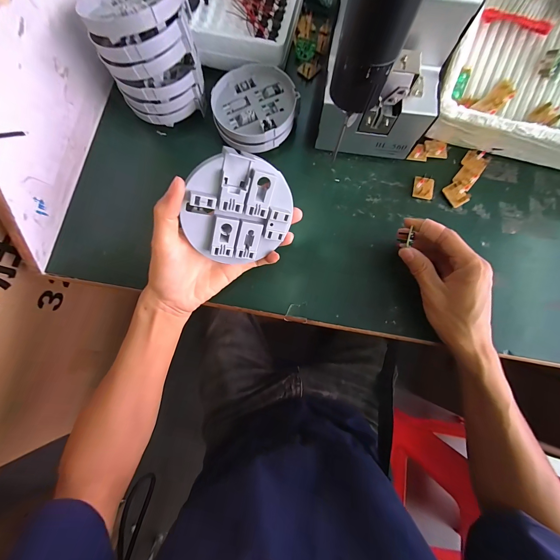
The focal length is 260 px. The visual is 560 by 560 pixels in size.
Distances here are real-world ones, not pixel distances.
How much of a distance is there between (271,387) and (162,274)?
329 millimetres

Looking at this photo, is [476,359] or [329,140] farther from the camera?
[329,140]

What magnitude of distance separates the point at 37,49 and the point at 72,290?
1.018 feet

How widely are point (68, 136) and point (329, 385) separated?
1.794ft

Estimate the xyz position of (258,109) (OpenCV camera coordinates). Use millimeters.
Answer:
(-27, -217, 328)

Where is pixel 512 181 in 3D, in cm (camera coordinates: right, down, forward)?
(30.9, -13.1, 34.4)

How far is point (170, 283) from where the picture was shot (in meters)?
0.251

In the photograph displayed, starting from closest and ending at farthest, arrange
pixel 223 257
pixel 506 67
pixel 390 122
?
pixel 223 257 < pixel 390 122 < pixel 506 67

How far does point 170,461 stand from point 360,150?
1051 millimetres

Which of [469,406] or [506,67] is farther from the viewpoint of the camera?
[506,67]

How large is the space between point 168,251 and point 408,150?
312mm

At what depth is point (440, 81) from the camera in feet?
0.913

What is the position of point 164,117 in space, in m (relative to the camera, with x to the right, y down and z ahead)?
(-0.151, -0.212, 0.339)

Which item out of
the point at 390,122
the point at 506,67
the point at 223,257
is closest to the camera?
the point at 223,257

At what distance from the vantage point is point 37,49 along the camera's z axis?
0.264 metres

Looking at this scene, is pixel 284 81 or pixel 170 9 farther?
pixel 284 81

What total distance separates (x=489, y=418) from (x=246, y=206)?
0.327 meters

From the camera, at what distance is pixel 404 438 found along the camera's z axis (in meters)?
0.878

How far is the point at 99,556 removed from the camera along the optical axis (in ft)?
0.766

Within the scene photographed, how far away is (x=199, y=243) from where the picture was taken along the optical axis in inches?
9.68

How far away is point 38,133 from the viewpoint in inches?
11.04

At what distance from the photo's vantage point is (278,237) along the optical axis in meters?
0.258

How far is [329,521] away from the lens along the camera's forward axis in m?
0.243
